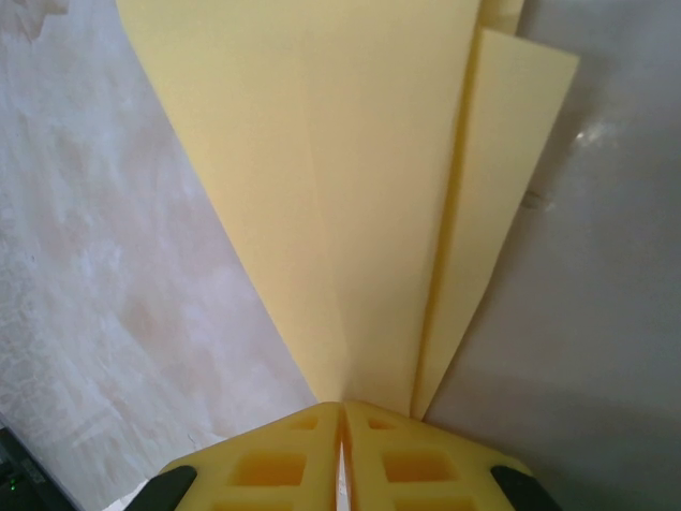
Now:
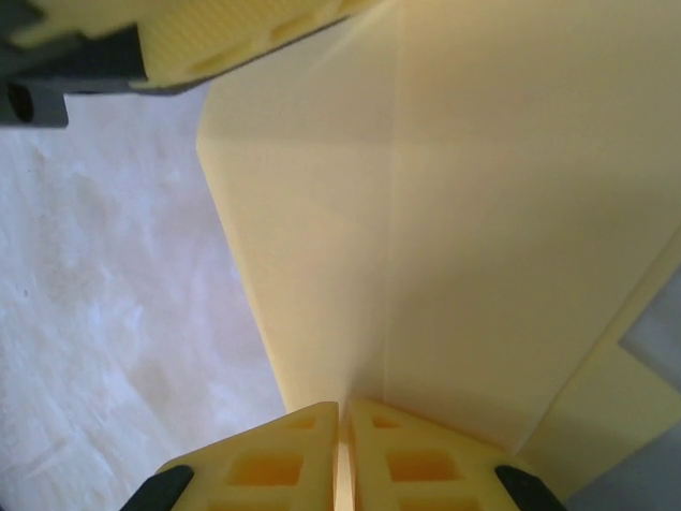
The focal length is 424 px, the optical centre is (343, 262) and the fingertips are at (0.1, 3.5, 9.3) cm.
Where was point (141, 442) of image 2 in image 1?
[138, 381]
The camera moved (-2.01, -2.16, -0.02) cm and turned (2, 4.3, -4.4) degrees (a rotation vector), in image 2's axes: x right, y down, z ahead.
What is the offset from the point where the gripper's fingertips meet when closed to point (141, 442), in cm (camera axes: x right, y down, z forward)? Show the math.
Same point in image 1: (138, 381)
Lens distortion: small
Without the rotation = (138, 381) rotated by (-2, -4.3, 4.4) degrees = (85, 384)
Shift in y = 384 - 442 = -58 px
Pixels from centre = 384 - 262 = 122 px
Depth = (focal length · move down - pixels from centre · move ahead) / shift = (424 · (-2.16) - 122 · (-0.02)) / (-58) = (-915.84 - (-2.44)) / (-58) = -913.4 / (-58) = 15.7 cm
Right of the camera ≈ -7.7 cm
Down from the camera ≈ 6.8 cm
Offset = (right, down, depth) - fingertips = (-7.7, 6.8, 15.7) - (0.1, 3.5, 9.3) = (-7.8, 3.3, 6.4) cm
Would the fingertips close on that exact spot? no
